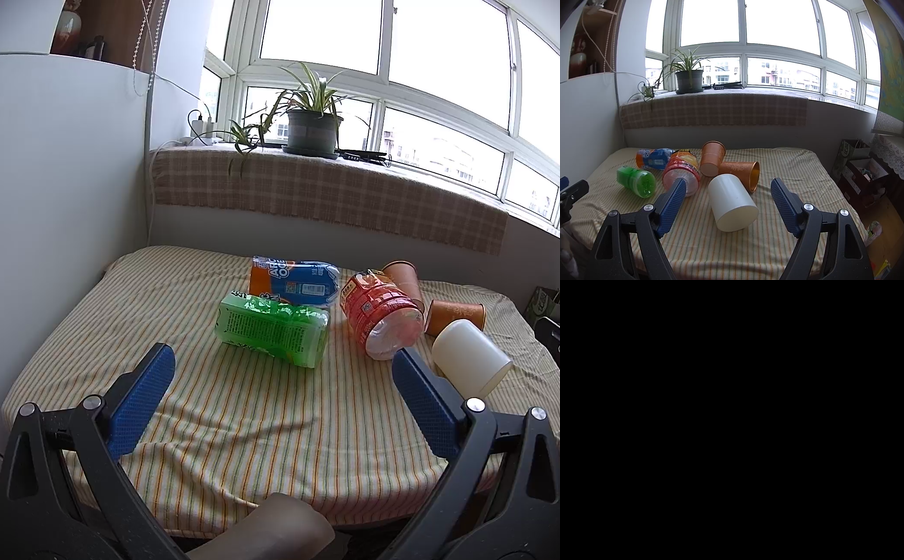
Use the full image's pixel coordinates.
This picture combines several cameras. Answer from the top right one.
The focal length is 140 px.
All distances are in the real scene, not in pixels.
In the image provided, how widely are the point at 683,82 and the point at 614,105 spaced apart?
1.319 ft

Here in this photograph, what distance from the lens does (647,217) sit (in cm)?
5.8

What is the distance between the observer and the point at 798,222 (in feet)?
0.206

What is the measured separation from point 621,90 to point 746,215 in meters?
0.810

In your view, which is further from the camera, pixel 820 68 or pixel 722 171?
pixel 820 68

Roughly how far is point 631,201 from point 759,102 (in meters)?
0.551

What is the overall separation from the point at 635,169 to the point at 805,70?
1566 millimetres

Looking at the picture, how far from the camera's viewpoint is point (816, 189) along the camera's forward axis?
28.4cm

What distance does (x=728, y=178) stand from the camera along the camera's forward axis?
0.246 meters

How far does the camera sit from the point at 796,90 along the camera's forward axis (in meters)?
1.223

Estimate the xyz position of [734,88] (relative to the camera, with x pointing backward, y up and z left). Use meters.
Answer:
(-0.813, 0.319, -0.018)

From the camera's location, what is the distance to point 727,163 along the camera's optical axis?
0.315 metres

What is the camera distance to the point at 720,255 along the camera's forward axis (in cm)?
16.1

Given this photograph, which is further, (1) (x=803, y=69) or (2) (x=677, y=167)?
(1) (x=803, y=69)

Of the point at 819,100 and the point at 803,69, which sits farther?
the point at 803,69

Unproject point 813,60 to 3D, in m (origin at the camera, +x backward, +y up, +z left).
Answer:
(-1.057, 0.831, -0.853)

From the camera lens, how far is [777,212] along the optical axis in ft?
0.795

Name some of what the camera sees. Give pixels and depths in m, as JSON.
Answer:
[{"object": "green bottle", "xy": [637, 180], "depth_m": 0.236}, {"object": "white cup", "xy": [732, 203], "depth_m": 0.189}, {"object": "red bottle", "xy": [683, 170], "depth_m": 0.256}, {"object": "blue-orange bottle", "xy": [654, 157], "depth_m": 0.342}, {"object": "potted plant", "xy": [689, 80], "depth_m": 0.587}, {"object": "table", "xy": [797, 164], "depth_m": 0.386}]
